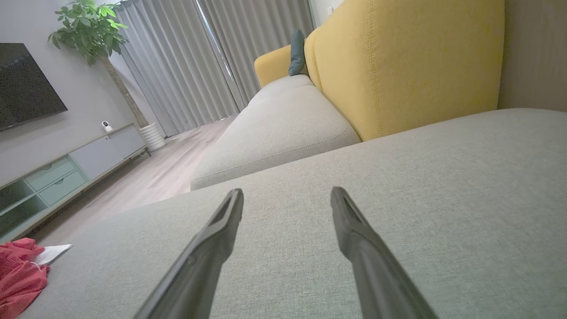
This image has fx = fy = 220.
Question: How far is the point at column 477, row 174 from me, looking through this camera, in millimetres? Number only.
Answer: 245

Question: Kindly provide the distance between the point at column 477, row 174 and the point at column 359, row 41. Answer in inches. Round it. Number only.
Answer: 15

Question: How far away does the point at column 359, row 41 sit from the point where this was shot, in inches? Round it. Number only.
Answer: 19

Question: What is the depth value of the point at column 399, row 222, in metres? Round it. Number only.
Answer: 0.22

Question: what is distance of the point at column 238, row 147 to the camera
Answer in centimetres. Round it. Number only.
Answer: 72

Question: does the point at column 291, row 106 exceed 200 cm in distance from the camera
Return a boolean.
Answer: False

